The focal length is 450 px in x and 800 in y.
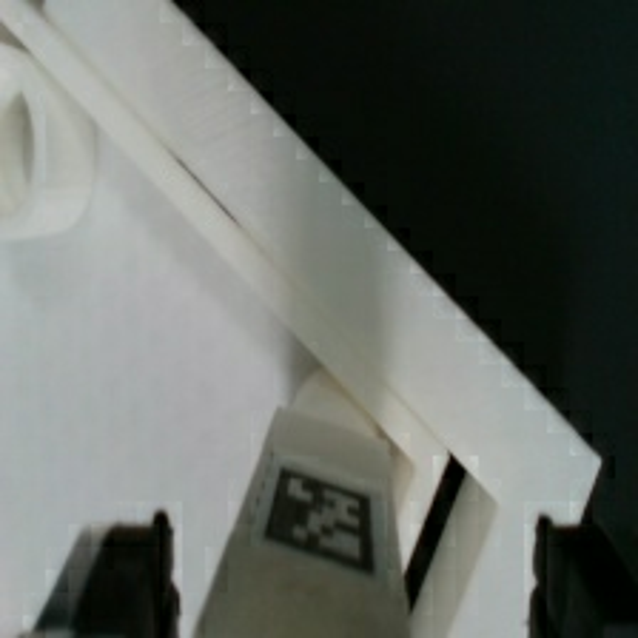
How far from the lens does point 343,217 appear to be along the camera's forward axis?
0.392ft

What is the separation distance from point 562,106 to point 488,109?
22 mm

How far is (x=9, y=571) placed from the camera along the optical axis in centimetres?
16.8

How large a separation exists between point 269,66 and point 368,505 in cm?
8.9

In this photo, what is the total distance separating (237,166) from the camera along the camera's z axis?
12.1 centimetres

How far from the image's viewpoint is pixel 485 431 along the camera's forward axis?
12.1cm

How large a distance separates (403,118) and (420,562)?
0.079 m

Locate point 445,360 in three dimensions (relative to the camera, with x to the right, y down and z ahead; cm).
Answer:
(3.3, 0.7, 12.0)

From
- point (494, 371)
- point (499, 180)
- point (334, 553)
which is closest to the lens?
point (334, 553)

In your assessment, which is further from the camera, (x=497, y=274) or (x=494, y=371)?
(x=497, y=274)

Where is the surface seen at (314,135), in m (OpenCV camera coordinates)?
(-0.003, -0.033, 0.145)

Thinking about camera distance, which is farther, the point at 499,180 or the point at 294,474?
the point at 499,180

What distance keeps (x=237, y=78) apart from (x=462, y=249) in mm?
75

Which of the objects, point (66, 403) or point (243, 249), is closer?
point (243, 249)

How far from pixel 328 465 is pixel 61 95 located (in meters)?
0.100

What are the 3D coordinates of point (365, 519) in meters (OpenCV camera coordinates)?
(0.009, 0.023, 0.091)

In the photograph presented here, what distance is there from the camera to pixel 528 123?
0.139m

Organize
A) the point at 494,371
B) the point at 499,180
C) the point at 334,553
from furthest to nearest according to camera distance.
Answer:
1. the point at 499,180
2. the point at 494,371
3. the point at 334,553

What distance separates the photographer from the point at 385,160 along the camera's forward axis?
144mm

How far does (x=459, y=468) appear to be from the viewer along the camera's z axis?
14.0 cm

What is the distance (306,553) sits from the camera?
0.259 feet

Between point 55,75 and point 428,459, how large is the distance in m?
0.121

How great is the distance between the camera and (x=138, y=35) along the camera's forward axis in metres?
0.122
